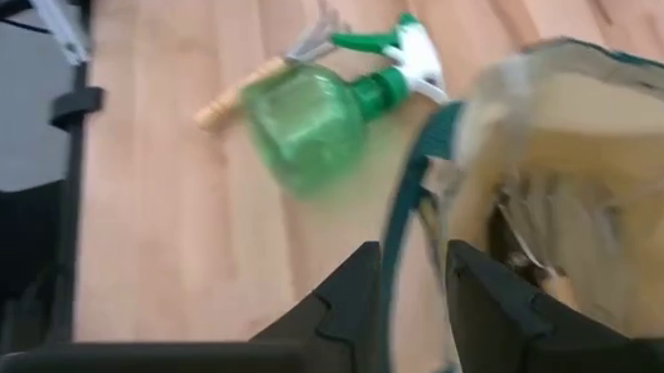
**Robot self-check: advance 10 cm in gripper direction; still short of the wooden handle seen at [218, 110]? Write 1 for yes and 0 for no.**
1

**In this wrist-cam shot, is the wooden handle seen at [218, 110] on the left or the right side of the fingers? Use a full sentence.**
With respect to the fingers, the wooden handle seen at [218, 110] is located on the left.

